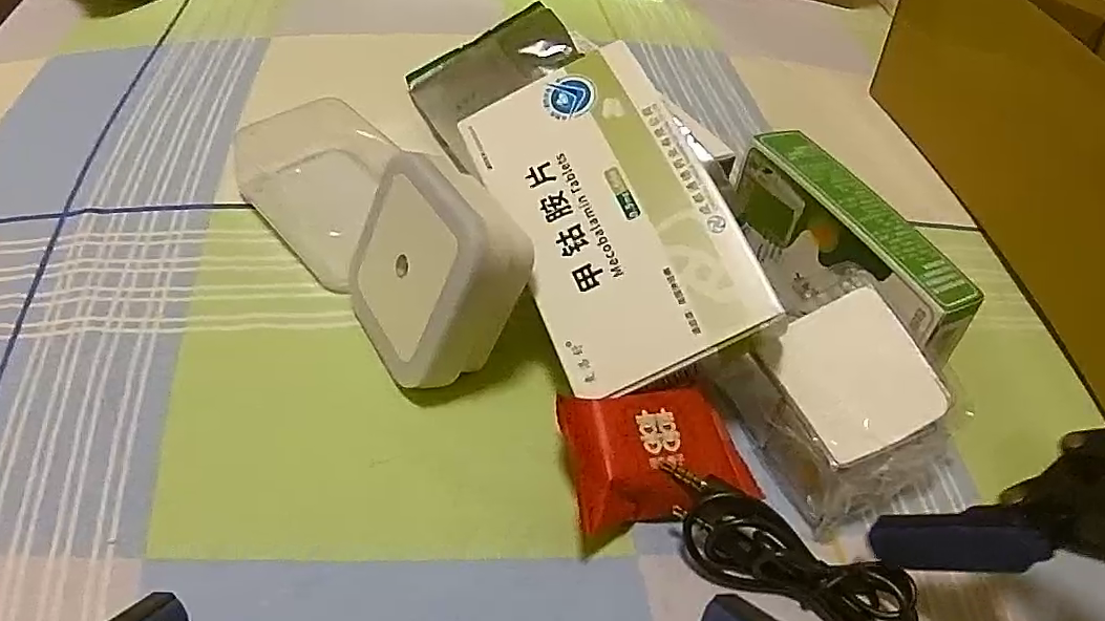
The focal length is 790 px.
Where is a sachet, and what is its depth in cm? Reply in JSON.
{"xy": [646, 457], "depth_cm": 22.5}
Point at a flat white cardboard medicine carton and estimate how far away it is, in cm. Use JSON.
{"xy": [620, 227], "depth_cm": 24.6}
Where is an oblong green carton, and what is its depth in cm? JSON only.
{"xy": [872, 227], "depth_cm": 25.4}
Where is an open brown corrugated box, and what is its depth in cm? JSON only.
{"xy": [1092, 164], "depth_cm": 25.7}
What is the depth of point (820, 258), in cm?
27.2
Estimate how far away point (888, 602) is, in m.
0.211
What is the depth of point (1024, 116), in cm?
29.8
